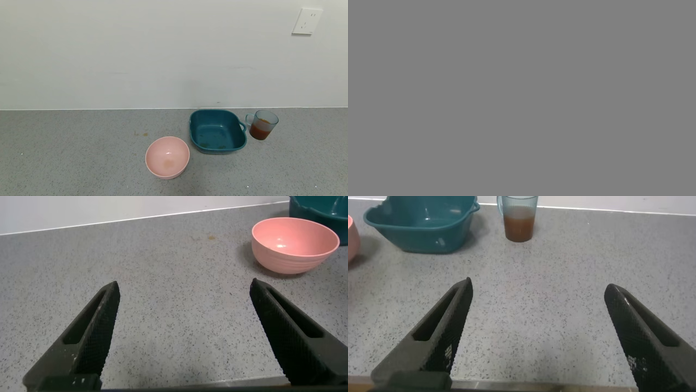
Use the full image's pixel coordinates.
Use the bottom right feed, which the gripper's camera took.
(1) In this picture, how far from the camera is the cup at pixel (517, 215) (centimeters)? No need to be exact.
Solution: Close to 40 centimeters.
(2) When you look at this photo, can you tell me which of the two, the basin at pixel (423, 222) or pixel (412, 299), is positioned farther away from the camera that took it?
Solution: Probably the basin at pixel (423, 222).
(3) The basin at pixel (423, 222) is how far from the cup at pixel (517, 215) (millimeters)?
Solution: Looks like 279 millimeters.
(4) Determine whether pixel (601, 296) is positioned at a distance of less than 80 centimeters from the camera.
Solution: Yes
